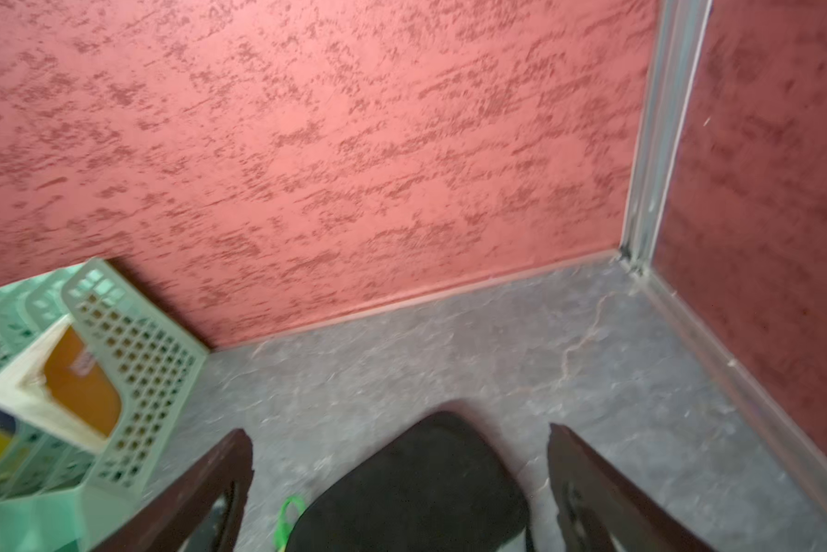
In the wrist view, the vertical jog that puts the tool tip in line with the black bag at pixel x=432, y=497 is 0.281 m down.
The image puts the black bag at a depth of 0.348 m.
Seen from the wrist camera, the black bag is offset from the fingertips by 0.041 m right.
